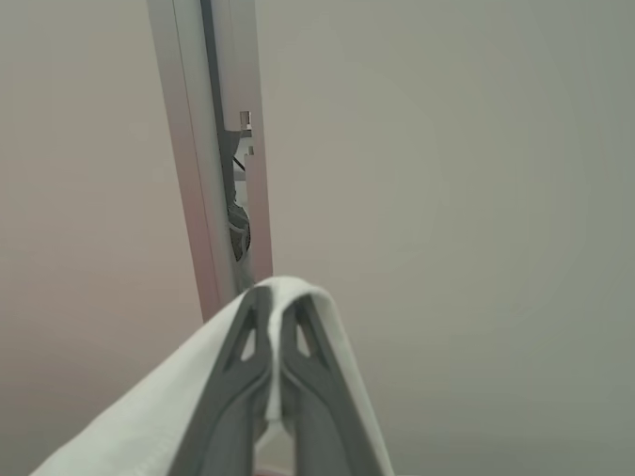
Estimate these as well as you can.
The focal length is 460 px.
Prompt: Tell me the distance from the camera to the surface at (473, 68). In cm, please. Just the number.
Response: 33.4

Prompt: Tell me the distance from the camera to the surface at (122, 268). In cm, please. Just the number.
Response: 40.1

Prompt: Tell me the distance from the camera to the surface at (309, 270). In cm, please. Just the number.
Response: 41.2

Prompt: Tell me the distance from the camera to the surface at (419, 153). In cm, please. Just the number.
Response: 36.3

